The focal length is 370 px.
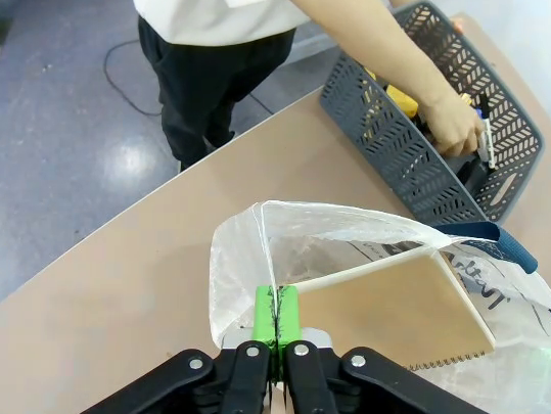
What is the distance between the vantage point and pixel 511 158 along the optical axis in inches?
19.58

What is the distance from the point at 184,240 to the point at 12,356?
267mm

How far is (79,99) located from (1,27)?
2.325 feet

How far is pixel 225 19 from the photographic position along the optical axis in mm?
478

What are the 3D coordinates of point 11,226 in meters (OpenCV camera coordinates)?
(-0.987, 0.076, 1.139)

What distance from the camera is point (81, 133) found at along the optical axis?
128.8cm

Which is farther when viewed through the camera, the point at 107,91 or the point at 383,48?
the point at 107,91

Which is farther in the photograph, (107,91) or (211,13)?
(107,91)

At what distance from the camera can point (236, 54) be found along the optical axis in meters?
0.583

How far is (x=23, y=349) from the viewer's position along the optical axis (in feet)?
1.136

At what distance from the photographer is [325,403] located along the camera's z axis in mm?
79

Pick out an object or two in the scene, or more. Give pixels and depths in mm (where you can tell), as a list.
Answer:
- pale tan spiral notebook (399, 313)
- basket (363, 120): 461 mm

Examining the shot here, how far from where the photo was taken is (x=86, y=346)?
36.7 centimetres

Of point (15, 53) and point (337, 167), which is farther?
point (15, 53)

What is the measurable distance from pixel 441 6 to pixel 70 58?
1632mm

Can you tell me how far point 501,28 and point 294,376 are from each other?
159.8 cm

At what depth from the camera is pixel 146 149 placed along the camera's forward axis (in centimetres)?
133.6

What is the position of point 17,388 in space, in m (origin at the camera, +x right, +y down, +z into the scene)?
(-0.313, 0.221, 0.331)
